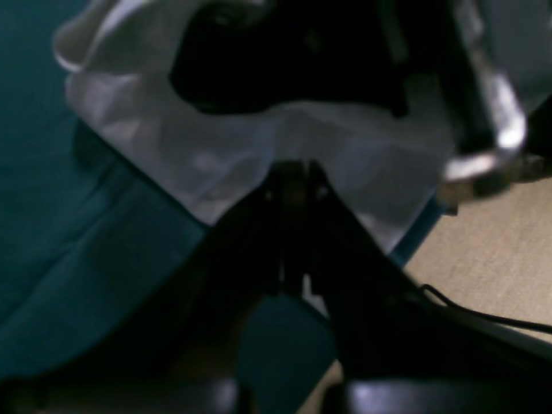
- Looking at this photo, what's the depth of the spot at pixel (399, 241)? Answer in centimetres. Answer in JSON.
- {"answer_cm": 18.7}
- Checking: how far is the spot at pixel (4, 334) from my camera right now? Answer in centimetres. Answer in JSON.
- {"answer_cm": 19.7}
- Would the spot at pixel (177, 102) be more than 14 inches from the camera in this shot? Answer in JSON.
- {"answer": false}
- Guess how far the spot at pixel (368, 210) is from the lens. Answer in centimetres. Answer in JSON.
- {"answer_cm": 18.9}
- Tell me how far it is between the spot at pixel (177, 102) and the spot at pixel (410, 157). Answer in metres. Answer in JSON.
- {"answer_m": 0.150}
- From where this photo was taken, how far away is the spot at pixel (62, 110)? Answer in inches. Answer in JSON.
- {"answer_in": 8.4}
